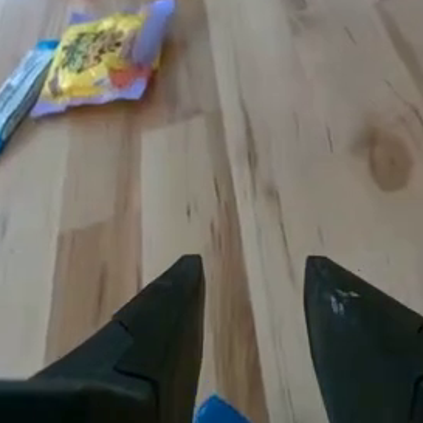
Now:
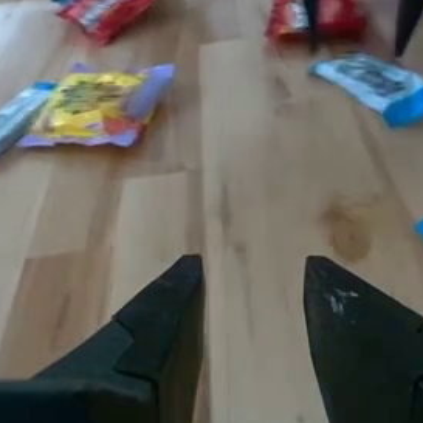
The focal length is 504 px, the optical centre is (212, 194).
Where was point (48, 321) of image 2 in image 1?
[89, 296]
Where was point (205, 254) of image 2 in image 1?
[235, 204]
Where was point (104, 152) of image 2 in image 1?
[118, 107]
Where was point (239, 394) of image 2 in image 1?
[287, 350]
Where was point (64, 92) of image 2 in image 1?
[65, 49]
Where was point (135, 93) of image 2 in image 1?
[137, 37]
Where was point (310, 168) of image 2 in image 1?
[337, 88]
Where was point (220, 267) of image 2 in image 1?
[252, 216]
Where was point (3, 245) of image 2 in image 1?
[35, 223]
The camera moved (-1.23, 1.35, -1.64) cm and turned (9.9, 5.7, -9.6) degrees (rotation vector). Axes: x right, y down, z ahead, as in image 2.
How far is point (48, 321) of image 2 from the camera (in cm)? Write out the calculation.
Match in image 1: (89, 296)
Lens distortion: small
Corrected for the turn = (89, 296) rotated by (-9.9, -5.7, 9.6) degrees = (2, 367)
Parallax in x = 2 − 48 = -46 px
Pixels from centre = 2 − 212 = -210 px
Depth = (focal length × move right − pixels from centre × move ahead) / parallax = (504 × (-1.23) − (-210) × (-1.64)) / (-46) = (-619.92 − 344.4) / (-46) = -964.32 / (-46) = 21.0 cm
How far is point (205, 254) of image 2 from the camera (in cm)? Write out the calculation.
Match in image 1: (235, 204)
Lens distortion: small
Corrected for the turn = (235, 204) rotated by (-9.9, -5.7, 9.6) degrees = (175, 292)
Parallax in y = 292 − 254 = 38 px
Pixels from centre = 292 − 194 = 98 px
Depth = (focal length × move down − pixels from centre × move ahead) / parallax = (504 × 1.35 − 98 × (-1.64)) / 38 = (680.4 − (-160.72)) / 38 = 841.12 / 38 = 22.1 cm
